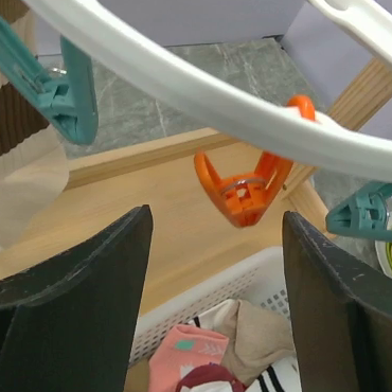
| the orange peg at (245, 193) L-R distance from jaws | 1.0 centimeters right |
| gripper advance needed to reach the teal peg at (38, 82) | 4.7 centimeters |
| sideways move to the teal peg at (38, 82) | 7.1 centimeters left |
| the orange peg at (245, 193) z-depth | 14.4 centimeters |
